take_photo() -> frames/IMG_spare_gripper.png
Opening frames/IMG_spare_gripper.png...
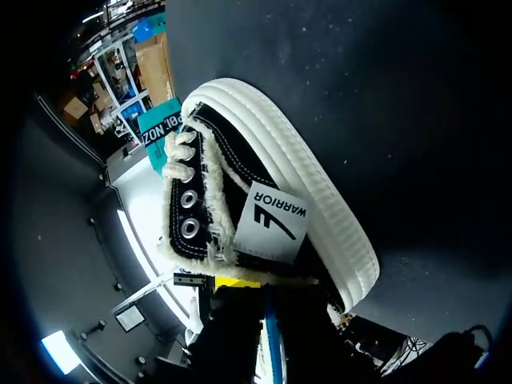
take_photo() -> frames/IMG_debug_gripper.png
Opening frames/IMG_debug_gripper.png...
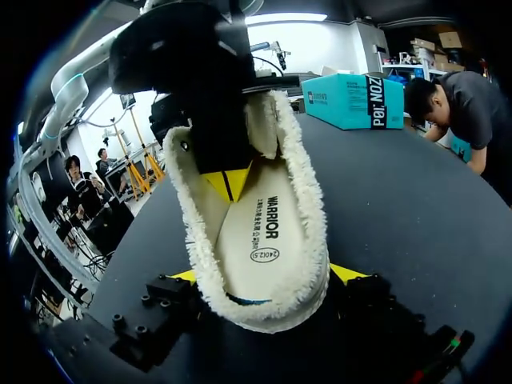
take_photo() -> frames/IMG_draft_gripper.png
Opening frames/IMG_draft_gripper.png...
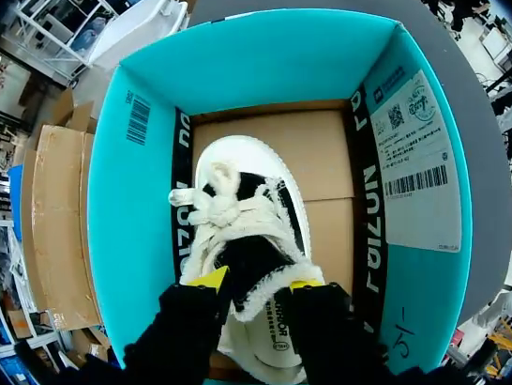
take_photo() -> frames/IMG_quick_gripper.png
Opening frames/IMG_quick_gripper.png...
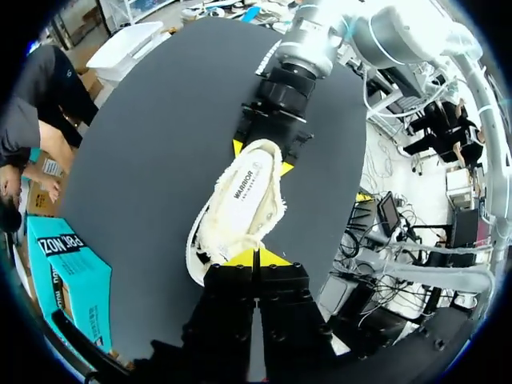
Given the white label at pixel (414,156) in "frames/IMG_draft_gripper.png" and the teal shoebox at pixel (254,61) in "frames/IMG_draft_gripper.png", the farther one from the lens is the teal shoebox.
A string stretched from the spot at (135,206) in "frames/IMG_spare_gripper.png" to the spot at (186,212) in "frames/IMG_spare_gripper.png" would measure 317.6 cm.
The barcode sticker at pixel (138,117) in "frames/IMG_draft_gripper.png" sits 13.4 cm from the camera.
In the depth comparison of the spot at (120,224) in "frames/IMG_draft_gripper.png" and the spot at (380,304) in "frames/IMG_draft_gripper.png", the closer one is the spot at (120,224) in "frames/IMG_draft_gripper.png".
